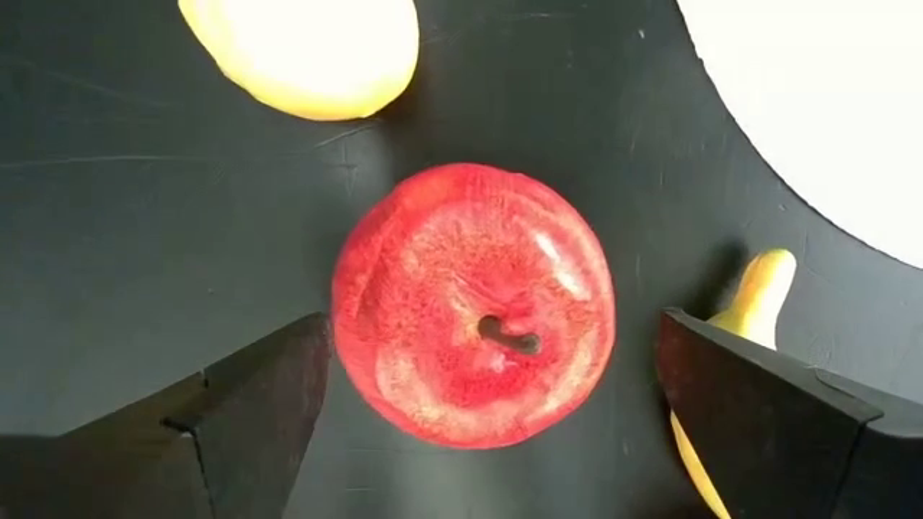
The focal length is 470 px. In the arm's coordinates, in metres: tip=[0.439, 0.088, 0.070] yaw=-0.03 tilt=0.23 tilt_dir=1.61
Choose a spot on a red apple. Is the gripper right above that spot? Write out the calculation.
Red apple: pixel (482, 359)
Going straight down, the gripper lands at: (489, 279)
Error right in the picture ≈ -0.006 m
Error up in the picture ≈ -0.009 m
Picture right, in the arm's axes = (cos(yaw), sin(yaw)) = (cos(-0.03), sin(-0.03)) = (1.000, -0.030)
Picture up, in the arm's axes = (-sin(yaw), cos(yaw)) = (0.030, 1.000)
Move = error right × picture right + error up × picture up = -0.006 × (1.000, -0.030) + (-0.009) × (0.030, 1.000) = (-0.006, -0.009) m
New position = tip + move = (0.439, 0.088) + (-0.006, -0.009) = (0.433, 0.079) m
Length of the move = √((-0.006)² + (-0.009)²) = 0.011 m
Lined up (within 0.02 m)? 0.011 < 0.02, so yes
